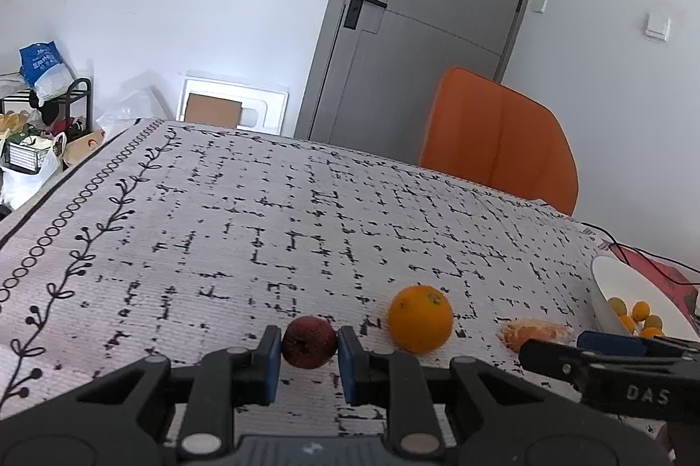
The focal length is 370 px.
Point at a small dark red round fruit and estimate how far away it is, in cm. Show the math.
Pixel: (310, 340)
Edge pixels: (309, 316), (309, 369)
Size in pixels = 369 − 316 = 53 px
Real size ≈ 2.0 cm
Distance = focal length × real size ÷ size in pixels = 370 × 2.0 ÷ 53 = 14.0 cm
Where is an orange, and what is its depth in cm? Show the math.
Pixel: (419, 313)
Edge pixels: (420, 285), (420, 354)
Size in pixels = 354 − 285 = 69 px
Real size ≈ 3.8 cm
Distance = focal length × real size ÷ size in pixels = 370 × 3.8 ÷ 69 = 20.4 cm
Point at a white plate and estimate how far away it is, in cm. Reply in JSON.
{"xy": [617, 279], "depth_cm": 31.0}
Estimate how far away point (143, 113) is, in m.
1.303
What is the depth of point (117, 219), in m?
0.231
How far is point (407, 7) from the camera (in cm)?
129.7
